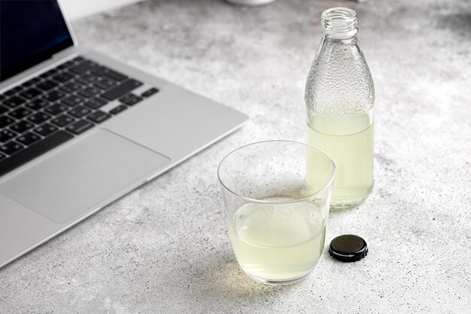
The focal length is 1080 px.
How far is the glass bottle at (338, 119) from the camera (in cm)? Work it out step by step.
Endpoints: (338, 7), (338, 207)
Real size ≈ 16.5 cm
Apparent size = 207 − 7 = 200 px
Depth = focal length × real size / apparent size = 1080 × 16.5 / 200 = 89.1 cm
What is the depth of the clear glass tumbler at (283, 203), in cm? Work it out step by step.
Endpoints: (276, 140), (276, 284)
Real size ≈ 11.0 cm
Apparent size = 284 − 140 = 144 px
Depth = focal length × real size / apparent size = 1080 × 11.0 / 144 = 82.5 cm
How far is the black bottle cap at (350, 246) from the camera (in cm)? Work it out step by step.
Endpoints: (328, 248), (368, 248)
Real size ≈ 3.2 cm
Apparent size = 368 − 328 = 40 px
Depth = focal length × real size / apparent size = 1080 × 3.2 / 40 = 86.4 cm
